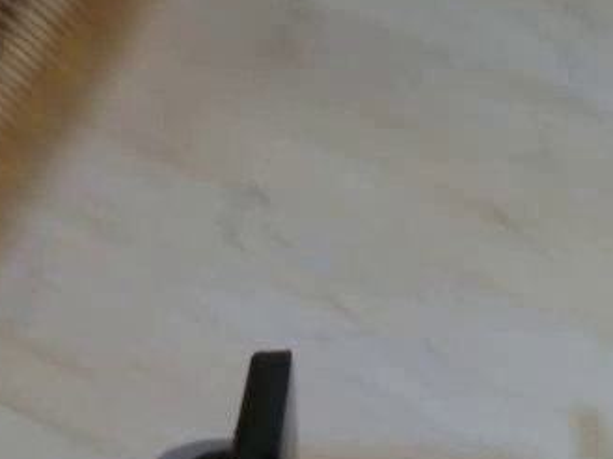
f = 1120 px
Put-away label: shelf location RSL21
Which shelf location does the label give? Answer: The label gives shelf location RSL21.
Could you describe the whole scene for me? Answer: The blurry photo looks onto a pale surface with soft grey and tan streaks, a bit like marble. A brown, ridged edge shows in the top left corner, and a dark narrow part pokes in from the bottom. Most of the surface is empty.
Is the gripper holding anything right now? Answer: Nothing can be seen held in the gripper in this view.
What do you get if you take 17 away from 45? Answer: 28
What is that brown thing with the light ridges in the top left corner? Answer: It's the edge of something brown with light ridges, possibly woven, but too little of it shows to say exactly what it is.
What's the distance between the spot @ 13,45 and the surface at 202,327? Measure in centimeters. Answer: 11.4
